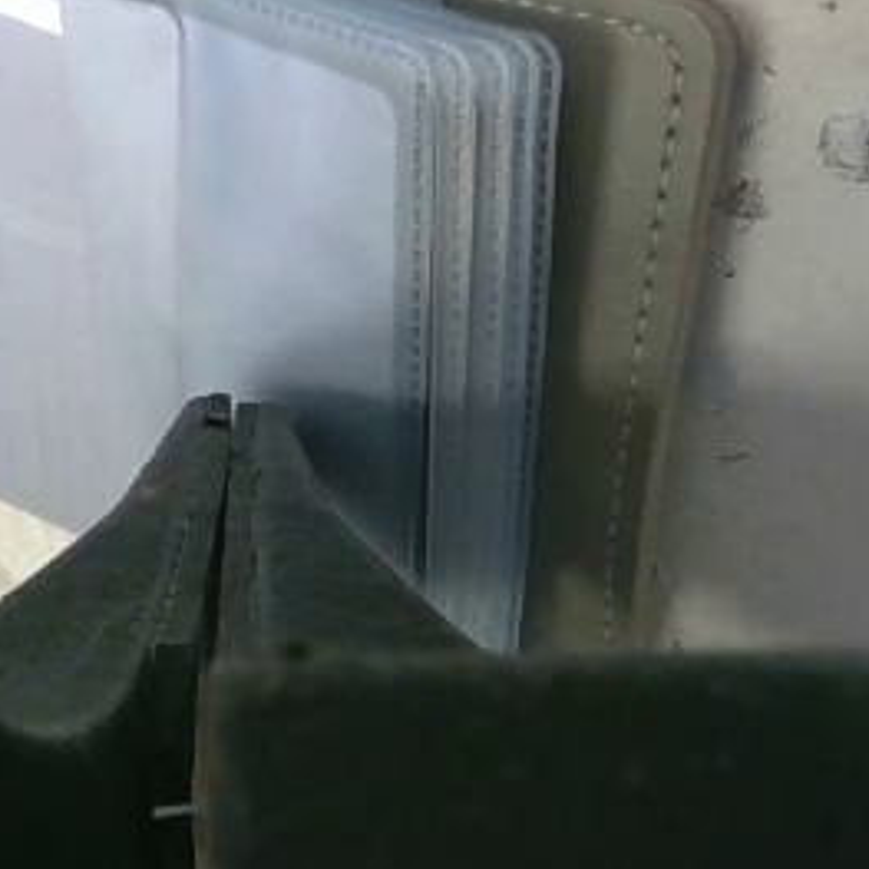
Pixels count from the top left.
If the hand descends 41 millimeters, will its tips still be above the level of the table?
no
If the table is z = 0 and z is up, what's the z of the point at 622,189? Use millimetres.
It's 0 millimeters up.
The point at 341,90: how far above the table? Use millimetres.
Its height is 18 millimeters.
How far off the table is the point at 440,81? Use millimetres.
It's 16 millimeters up.
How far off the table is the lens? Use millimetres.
The camera is at 105 millimeters.
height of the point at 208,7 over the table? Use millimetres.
It's 16 millimeters up.
